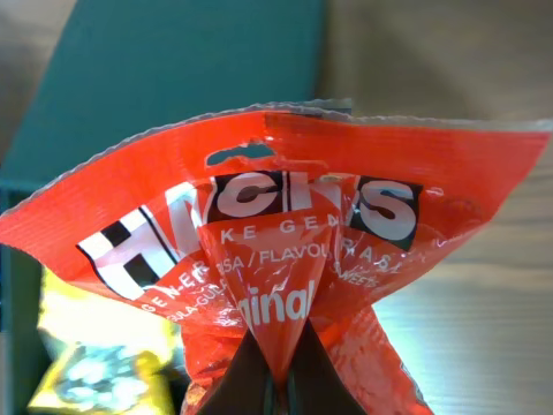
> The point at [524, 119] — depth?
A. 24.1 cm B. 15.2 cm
A
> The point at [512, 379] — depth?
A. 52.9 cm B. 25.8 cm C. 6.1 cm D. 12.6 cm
B
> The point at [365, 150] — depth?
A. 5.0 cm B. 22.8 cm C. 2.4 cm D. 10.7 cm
D
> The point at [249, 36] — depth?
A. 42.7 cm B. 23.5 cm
B
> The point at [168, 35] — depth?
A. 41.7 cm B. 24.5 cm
B
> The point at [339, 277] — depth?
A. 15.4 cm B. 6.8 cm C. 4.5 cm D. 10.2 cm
D
